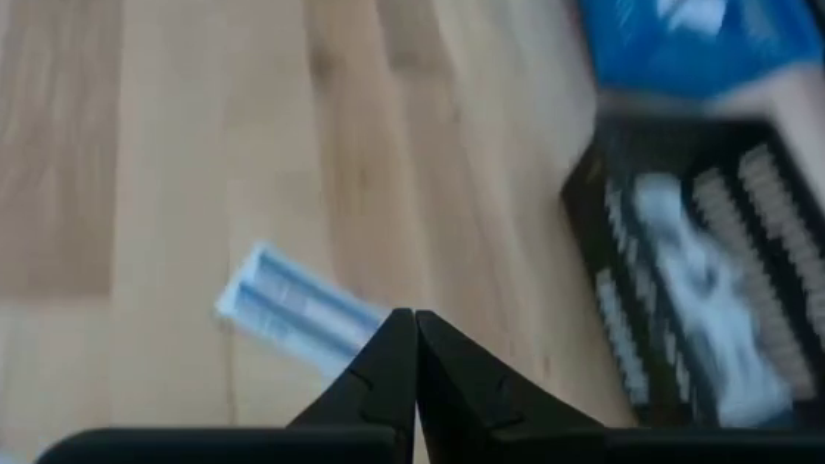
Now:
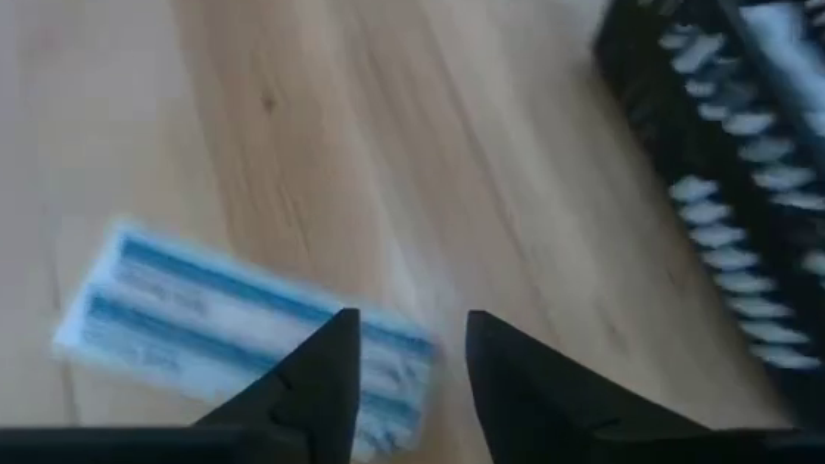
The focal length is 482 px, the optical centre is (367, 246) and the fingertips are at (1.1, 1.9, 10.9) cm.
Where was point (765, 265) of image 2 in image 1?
[638, 348]
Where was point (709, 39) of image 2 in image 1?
[621, 207]
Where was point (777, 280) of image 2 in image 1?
[643, 359]
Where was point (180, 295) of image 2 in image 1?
[291, 293]
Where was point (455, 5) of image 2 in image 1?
[482, 146]
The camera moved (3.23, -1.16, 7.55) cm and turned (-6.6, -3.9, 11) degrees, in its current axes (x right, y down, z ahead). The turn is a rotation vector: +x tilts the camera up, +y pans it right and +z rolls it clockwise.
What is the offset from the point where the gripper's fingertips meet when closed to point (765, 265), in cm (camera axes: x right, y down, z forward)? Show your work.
Match in image 1: (638, 348)
Lens distortion: small
Corrected for the turn = (638, 348) rotated by (6.6, 3.9, -11) degrees = (689, 237)
Parallax in x = 689 - 765 = -76 px
Pixels from centre = 689 - 367 = 322 px
Depth = (focal length × move right - pixels from centre × move ahead) / parallax = (482 × 3.23 - 322 × 7.55) / (-76) = (1556.86 - 2431.1) / (-76) = -874.24 / (-76) = 11.5 cm
Right of the camera = (x - centre x) × depth / focal length = (765 - 367) × 11.5 / 482 = 9.5 cm
Down from the camera = (y - centre y) × depth / focal length = (265 - 246) × 11.5 / 482 = 0.5 cm
Offset = (right, down, depth) - fingertips = (9.5, 0.5, 11.5) - (1.1, 1.9, 10.9) = (8.4, -1.4, 0.6) cm
Between the fingers? no
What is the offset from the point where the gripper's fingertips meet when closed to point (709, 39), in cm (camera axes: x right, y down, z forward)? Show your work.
Match in image 1: (621, 207)
Lens distortion: small
Corrected for the turn = (621, 207) rotated by (6.6, 3.9, -11) degrees = (652, 93)
Parallax in x = 652 - 709 = -57 px
Pixels from centre = 652 - 367 = 285 px
Depth = (focal length × move right - pixels from centre × move ahead) / parallax = (482 × 3.23 - 285 × 7.55) / (-57) = (1556.86 - 2151.75) / (-57) = -594.89 / (-57) = 10.4 cm
Right of the camera = (x - centre x) × depth / focal length = (709 - 367) × 10.4 / 482 = 7.4 cm
Down from the camera = (y - centre y) × depth / focal length = (39 - 246) × 10.4 / 482 = -4.5 cm
Offset = (right, down, depth) - fingertips = (7.4, -4.5, 10.4) - (1.1, 1.9, 10.9) = (6.3, -6.4, -0.5) cm
Between the fingers? no
